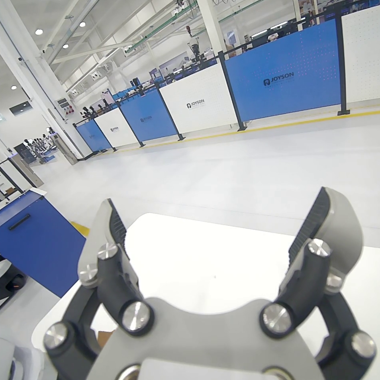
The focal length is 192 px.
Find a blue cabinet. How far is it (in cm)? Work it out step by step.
Location: (35, 242)
Edges: (16, 267), (63, 216)
Span in the image = √((63 - 16)² + (267 - 216)²) = 69 px
Actual span ≈ 41.9 cm
Distance = focal length · actual span / span in the image = 192 · 41.9 / 69 = 116.6 cm
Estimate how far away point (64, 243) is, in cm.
135.3
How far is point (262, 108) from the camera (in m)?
3.017
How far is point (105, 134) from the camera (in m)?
5.622
